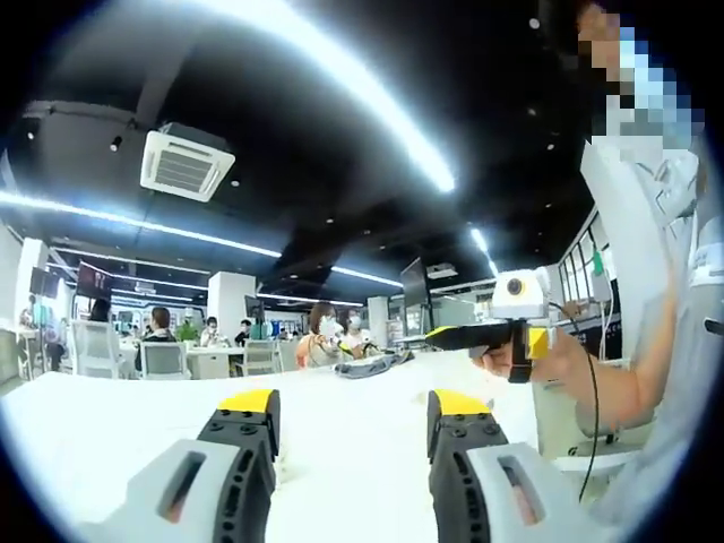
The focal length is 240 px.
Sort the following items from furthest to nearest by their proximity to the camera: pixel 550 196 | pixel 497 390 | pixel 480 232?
pixel 480 232 → pixel 550 196 → pixel 497 390

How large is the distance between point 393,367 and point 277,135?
215.7cm

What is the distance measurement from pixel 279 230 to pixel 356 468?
3.748 meters

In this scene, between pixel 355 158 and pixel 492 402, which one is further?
pixel 355 158

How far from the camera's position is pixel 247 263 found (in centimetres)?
507.2

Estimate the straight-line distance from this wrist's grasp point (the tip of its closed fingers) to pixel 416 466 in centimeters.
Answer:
27.1

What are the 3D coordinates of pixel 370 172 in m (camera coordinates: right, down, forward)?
(0.130, -1.293, 2.533)

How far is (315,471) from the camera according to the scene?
0.270 metres

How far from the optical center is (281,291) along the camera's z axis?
20.158 ft

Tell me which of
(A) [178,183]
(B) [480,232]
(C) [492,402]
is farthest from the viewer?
(B) [480,232]

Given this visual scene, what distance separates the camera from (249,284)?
5.812 meters

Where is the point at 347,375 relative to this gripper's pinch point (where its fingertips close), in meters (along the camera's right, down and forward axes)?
(-0.051, 0.371, 0.939)

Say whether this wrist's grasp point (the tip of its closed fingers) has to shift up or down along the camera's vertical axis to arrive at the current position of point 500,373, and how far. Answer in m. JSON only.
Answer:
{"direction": "down", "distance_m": 0.069}

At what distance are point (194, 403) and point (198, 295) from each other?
7.011m

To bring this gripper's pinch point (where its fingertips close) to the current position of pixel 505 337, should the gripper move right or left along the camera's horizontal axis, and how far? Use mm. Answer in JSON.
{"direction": "right", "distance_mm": 191}

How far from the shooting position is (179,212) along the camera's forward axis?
2.592 m

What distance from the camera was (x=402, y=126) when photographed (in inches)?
70.17

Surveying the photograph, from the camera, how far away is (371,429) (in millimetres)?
436

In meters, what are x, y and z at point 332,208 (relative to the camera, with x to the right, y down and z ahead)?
(-0.378, -1.060, 3.194)

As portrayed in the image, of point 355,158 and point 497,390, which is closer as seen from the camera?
point 497,390

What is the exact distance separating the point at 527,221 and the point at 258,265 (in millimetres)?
5878

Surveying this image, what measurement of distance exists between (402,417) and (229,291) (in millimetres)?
5893

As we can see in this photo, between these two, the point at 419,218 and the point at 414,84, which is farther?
the point at 419,218

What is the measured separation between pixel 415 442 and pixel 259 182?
2858 mm

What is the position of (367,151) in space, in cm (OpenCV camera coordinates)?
(8.1, -137.5, 217.8)

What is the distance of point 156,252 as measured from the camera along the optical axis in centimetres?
379.6

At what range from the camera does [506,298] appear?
0.878ft
